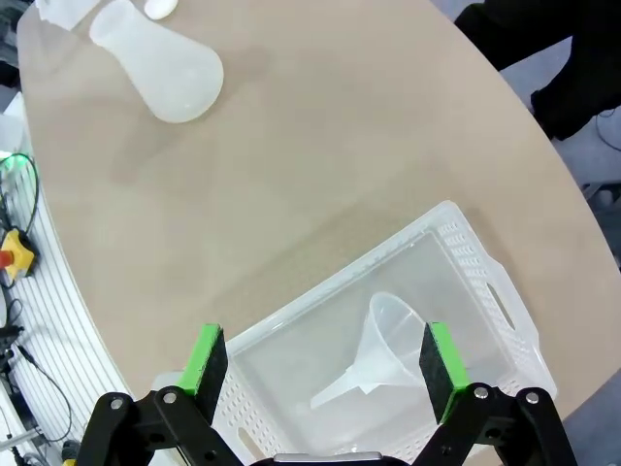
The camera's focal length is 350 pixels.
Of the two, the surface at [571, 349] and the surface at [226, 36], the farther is the surface at [226, 36].
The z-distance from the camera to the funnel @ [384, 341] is 0.344 meters.
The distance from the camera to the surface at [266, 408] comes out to 0.362 meters.
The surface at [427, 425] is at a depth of 0.333 meters.
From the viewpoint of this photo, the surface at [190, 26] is 0.400 meters away.
